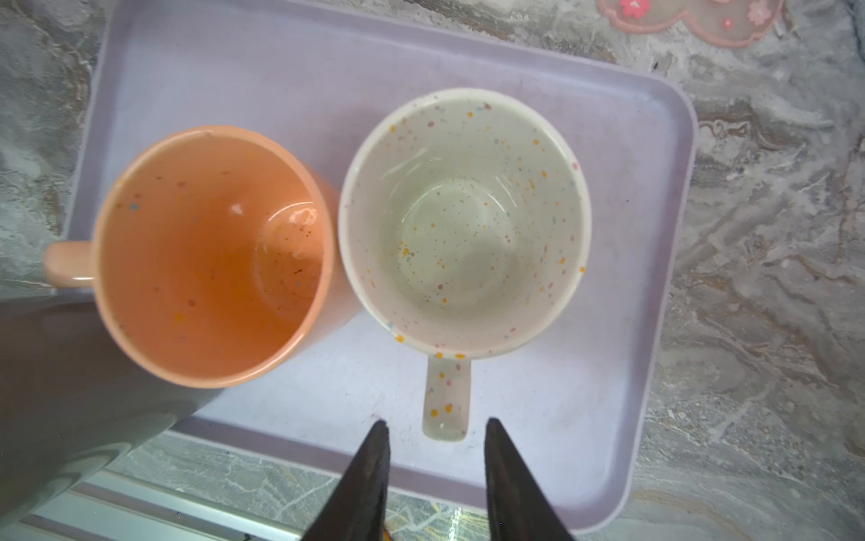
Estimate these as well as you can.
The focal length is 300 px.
Input: If a printed copy of the photo were rotated by 180 degrees once, where would the lavender tray seen at [279, 71] be, left or right?
Output: Right
Input: If a grasp were aimed at the exact centre of this view, on which side of the gripper would the lavender tray seen at [279, 71] be, left or right?
Output: Left
